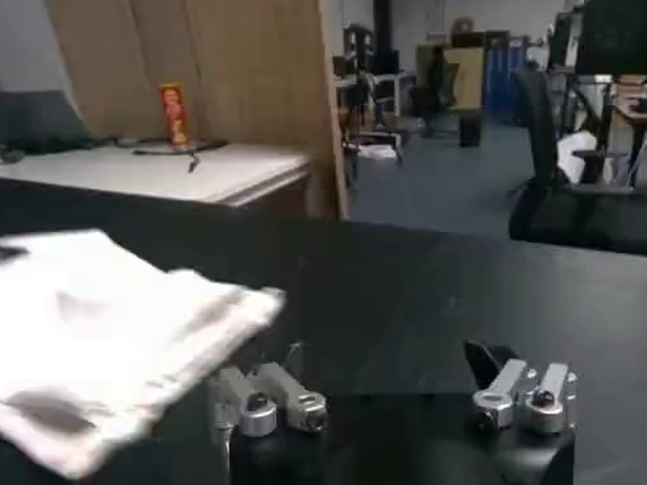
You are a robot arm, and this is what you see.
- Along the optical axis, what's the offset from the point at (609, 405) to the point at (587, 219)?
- 105.8 cm.
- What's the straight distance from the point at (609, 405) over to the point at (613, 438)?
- 3.5 cm.
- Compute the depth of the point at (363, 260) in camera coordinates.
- 60.5 cm.
